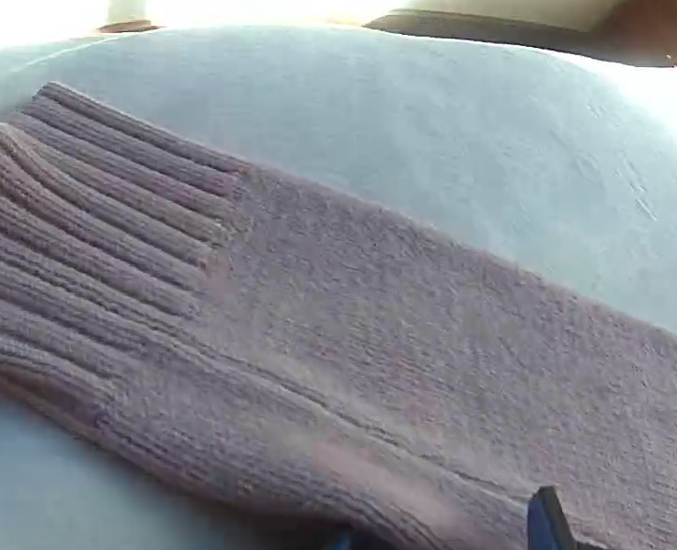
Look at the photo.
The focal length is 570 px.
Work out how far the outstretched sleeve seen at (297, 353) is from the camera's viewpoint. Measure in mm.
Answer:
Its depth is about 142 mm.
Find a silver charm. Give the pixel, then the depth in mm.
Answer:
I don't see any silver charm in this image.
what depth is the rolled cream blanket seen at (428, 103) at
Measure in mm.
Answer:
I can't spot any rolled cream blanket.
